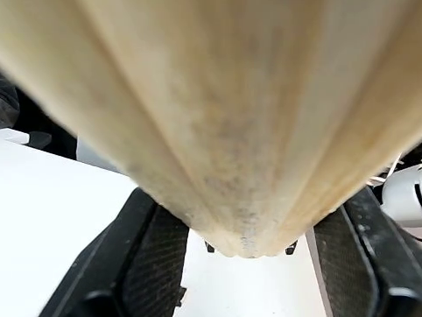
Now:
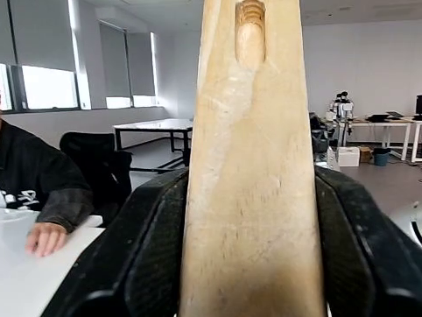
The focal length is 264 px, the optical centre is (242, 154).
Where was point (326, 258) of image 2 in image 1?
on the gripper
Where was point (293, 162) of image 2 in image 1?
moved
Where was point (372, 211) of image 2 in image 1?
on the gripper
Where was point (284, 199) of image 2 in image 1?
moved
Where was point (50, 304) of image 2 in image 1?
on the gripper
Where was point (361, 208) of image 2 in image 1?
on the gripper
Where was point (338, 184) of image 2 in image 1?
on the gripper
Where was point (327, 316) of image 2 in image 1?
on the gripper
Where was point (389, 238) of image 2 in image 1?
on the gripper
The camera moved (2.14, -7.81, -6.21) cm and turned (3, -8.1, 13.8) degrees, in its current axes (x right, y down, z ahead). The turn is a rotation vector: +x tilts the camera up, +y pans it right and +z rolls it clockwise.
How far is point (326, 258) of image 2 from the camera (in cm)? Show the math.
Match in image 1: it moves with the camera, so can't triangulate
Estimated depth ≈ 7.1 cm
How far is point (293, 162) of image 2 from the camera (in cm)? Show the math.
Match in image 1: it moved, so can't triangulate
Estimated depth ≈ 7.6 cm
